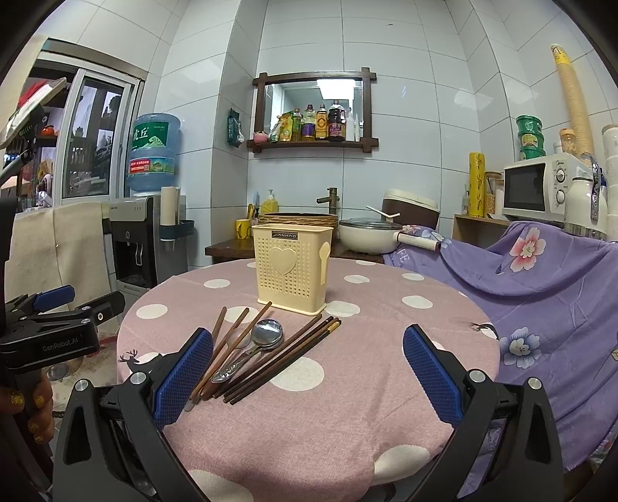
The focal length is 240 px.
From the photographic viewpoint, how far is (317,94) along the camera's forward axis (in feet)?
4.027

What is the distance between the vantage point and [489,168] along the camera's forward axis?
1.032 m

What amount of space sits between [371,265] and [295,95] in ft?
3.953

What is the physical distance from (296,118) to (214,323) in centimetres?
124.6

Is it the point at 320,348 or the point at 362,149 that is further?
the point at 362,149

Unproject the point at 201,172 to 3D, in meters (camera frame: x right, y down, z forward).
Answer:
(-0.529, -0.436, 1.033)

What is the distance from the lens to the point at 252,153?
4.500 ft

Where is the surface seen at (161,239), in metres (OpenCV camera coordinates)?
(-0.654, -0.092, 0.905)

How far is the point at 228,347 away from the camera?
300mm

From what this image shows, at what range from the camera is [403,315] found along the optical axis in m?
0.415

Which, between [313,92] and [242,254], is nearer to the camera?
[242,254]

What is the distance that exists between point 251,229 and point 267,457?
4.189 feet

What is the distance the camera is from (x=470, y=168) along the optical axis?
1.022m

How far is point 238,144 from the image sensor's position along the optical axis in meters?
1.145

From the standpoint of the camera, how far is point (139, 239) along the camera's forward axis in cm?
85.7

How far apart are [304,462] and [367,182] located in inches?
53.14

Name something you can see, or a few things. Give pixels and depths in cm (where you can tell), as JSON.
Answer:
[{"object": "pink dotted cloth", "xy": [347, 405], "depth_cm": 21.4}, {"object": "microwave", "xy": [540, 189]}, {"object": "metal spoon", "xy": [266, 332], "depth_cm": 32.9}, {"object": "cream perforated utensil holder", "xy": [291, 266], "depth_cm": 42.3}, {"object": "purple flowered cloth", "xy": [540, 278]}, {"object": "white pot", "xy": [370, 233], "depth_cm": 90.8}]
